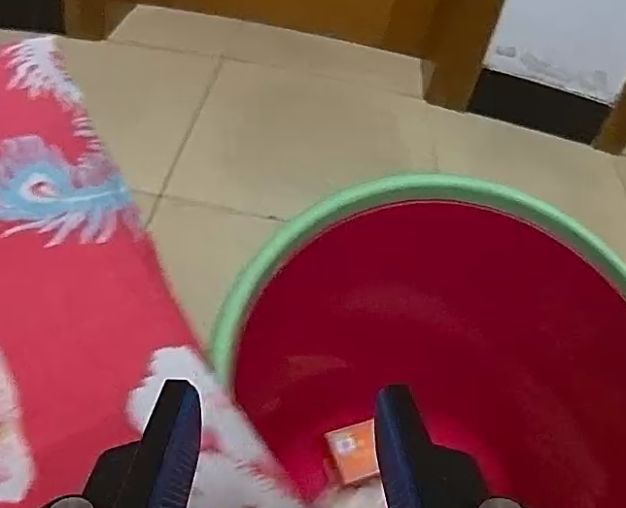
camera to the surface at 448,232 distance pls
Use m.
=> 0.34 m
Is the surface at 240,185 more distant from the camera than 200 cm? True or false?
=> false
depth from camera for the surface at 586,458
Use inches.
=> 13 in
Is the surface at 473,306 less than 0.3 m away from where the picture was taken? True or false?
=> false
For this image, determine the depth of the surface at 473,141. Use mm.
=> 1306 mm
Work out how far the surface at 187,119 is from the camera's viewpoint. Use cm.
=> 119 cm
